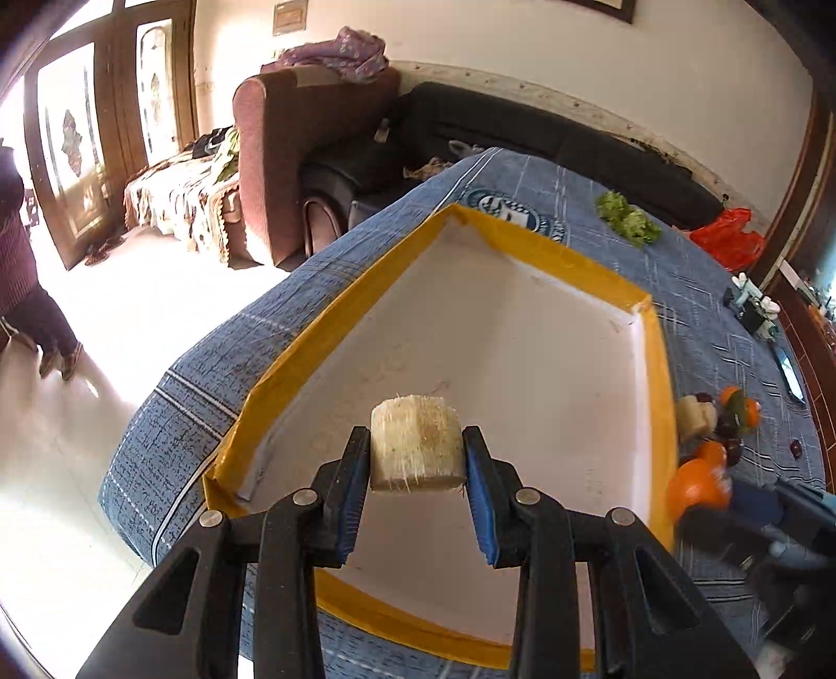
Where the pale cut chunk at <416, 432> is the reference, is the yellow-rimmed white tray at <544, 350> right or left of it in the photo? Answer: right
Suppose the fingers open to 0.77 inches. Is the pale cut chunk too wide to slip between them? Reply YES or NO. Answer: YES
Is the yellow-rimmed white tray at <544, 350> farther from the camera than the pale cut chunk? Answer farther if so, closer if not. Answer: farther
